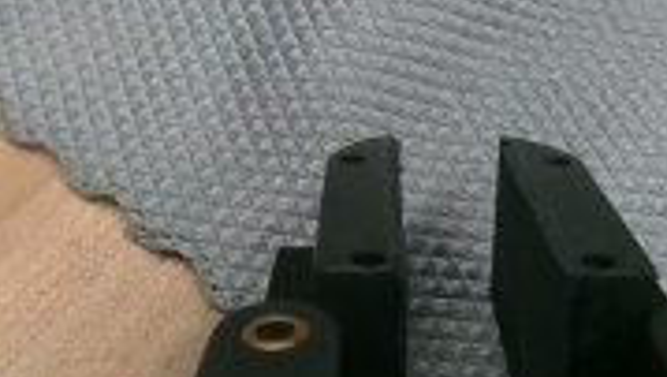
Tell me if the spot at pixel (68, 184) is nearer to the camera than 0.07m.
no
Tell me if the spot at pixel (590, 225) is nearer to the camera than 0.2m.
yes
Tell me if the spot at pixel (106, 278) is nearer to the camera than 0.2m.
yes
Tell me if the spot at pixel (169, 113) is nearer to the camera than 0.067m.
no
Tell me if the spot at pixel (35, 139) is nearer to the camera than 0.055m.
no
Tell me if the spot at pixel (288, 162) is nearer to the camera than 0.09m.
no
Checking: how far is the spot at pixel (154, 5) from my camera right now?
The range from the camera to the spot at pixel (154, 5) is 0.135m.
